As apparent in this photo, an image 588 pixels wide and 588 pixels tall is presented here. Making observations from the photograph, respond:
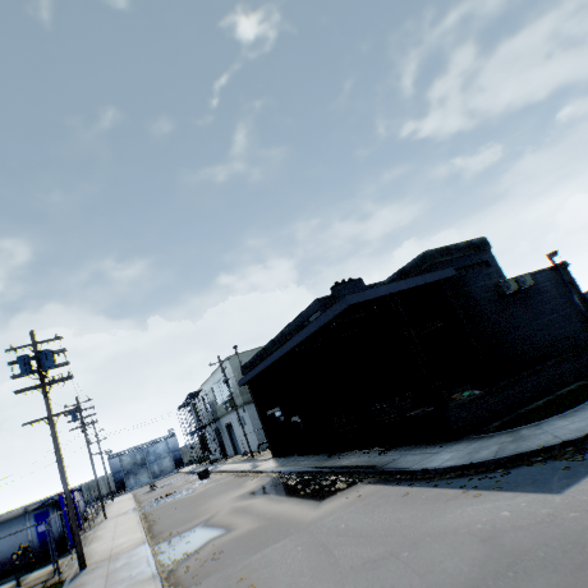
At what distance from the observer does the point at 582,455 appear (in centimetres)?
949

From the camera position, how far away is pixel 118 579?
1124cm

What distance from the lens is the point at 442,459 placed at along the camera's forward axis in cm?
1242

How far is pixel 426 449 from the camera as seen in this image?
14.6 meters

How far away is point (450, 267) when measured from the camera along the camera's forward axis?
17750mm

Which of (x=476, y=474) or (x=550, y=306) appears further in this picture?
(x=550, y=306)

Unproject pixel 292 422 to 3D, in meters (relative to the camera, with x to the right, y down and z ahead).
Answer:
(-0.30, 8.18, 25.41)

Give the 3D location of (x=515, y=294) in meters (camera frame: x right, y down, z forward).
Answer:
(9.82, 0.16, 19.84)

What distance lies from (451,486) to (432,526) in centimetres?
234

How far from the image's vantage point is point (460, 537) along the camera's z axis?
7396 mm

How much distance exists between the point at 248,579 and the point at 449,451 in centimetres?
741

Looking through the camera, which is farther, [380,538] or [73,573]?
[73,573]

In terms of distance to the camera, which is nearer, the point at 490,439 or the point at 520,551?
the point at 520,551

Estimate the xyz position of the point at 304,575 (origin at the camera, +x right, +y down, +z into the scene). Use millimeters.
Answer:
(164, 5569, 7852)

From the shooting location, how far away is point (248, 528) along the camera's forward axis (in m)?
12.9

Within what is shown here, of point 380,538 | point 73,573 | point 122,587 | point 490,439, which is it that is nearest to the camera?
point 380,538

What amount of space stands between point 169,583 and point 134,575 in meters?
1.88

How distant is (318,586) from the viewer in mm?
7224

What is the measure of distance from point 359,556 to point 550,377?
12671mm

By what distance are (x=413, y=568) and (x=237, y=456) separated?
139 ft

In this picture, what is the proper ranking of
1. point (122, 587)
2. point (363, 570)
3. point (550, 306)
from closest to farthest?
point (363, 570), point (122, 587), point (550, 306)

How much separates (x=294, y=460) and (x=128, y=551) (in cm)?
1134

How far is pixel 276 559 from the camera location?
927 cm
